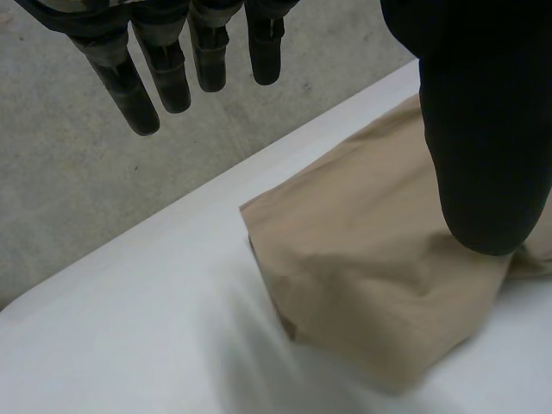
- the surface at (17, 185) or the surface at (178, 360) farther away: The surface at (17, 185)
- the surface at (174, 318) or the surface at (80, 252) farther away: The surface at (80, 252)
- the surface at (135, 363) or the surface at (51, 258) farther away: The surface at (51, 258)
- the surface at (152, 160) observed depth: 70 centimeters
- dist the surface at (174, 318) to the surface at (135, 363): 6 centimeters
